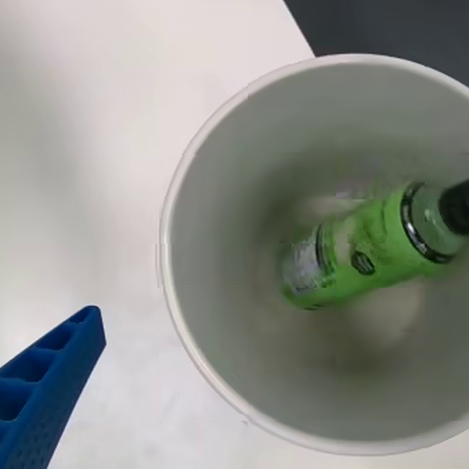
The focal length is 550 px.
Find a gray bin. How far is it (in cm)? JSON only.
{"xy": [202, 321], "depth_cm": 29.9}
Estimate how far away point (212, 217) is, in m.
0.351
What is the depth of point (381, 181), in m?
0.475
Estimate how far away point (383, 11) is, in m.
1.426
